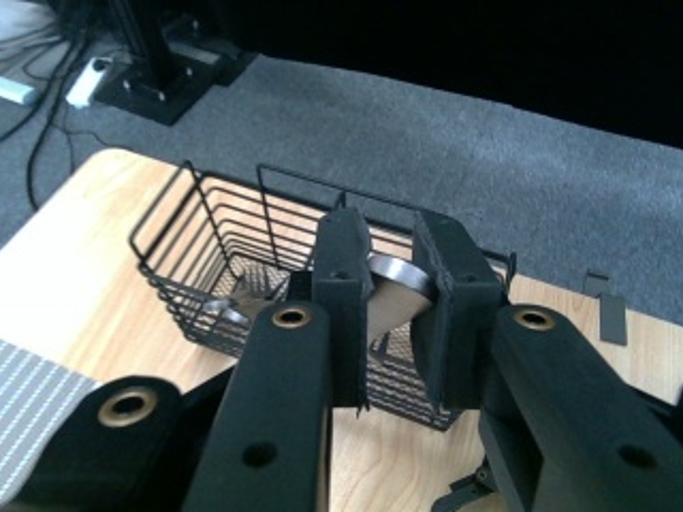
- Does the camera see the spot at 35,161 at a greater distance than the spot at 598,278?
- Yep
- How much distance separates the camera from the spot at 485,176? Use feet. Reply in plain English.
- The distance from the camera to the spot at 485,176 is 4.3 feet.
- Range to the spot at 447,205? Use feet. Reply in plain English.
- Looking through the camera, the spot at 447,205 is about 4.2 feet away.
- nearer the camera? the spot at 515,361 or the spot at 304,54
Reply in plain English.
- Checking the spot at 515,361 against the spot at 304,54, the one with less depth is the spot at 515,361.
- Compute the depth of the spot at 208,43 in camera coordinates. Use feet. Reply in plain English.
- The camera is separated from the spot at 208,43 by 5.4 feet.
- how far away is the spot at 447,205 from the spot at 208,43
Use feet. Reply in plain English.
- Measured point to point, the spot at 208,43 and the spot at 447,205 are 3.4 feet apart.
